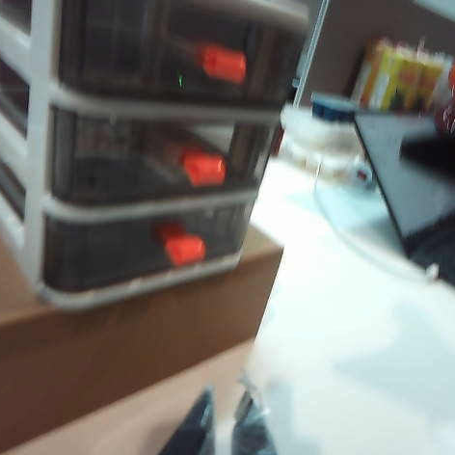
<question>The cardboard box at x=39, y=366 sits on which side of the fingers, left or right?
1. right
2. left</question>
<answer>2</answer>
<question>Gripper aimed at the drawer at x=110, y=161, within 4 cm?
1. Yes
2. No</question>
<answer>2</answer>
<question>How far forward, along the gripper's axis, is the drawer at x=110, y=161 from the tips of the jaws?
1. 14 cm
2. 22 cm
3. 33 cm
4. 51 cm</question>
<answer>1</answer>
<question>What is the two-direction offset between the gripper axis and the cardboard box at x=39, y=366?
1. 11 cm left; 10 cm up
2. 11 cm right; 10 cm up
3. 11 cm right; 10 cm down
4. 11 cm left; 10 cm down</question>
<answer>4</answer>
